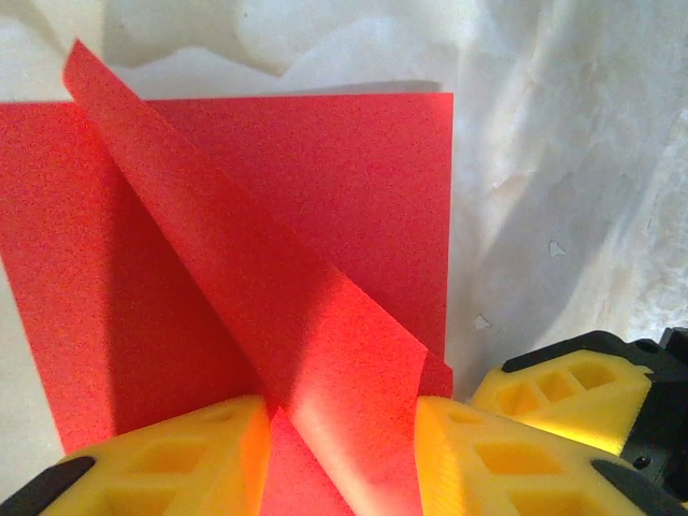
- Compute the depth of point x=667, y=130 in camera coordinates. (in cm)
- 22.6 cm
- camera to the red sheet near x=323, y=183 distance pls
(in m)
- 0.092 m
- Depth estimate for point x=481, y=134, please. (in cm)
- 12.4 cm
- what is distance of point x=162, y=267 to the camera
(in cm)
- 7.5 cm
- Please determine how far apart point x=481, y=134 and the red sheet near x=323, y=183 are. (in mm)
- 59 mm
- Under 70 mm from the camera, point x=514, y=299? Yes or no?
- no
